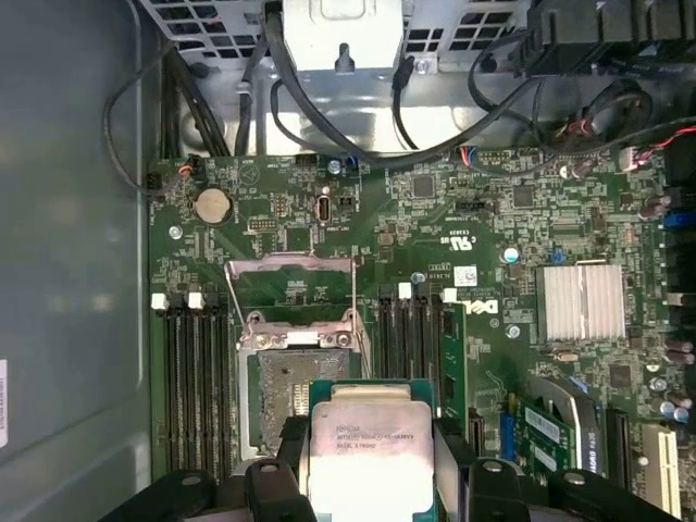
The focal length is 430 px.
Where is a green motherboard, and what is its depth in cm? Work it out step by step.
Position in the image: (433, 249)
Edge pixels: (151, 319), (662, 301)
Apparent size = √((662 − 151)² + (319 − 301)²) = 511 px
Actual size ≈ 29.6 cm
Depth = focal length × actual size / apparent size = 430 × 29.6 / 511 = 24.9 cm
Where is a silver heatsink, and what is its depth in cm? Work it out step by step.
Position in the image: (581, 296)
Edge pixels: (540, 304), (624, 300)
Apparent size = √((624 − 540)² + (304 − 300)²) = 84 px
Actual size ≈ 4.6 cm
Depth = focal length × actual size / apparent size = 430 × 4.6 / 84 = 23.5 cm
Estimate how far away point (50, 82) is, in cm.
17.4
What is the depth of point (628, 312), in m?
0.25
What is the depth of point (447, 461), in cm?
12.8
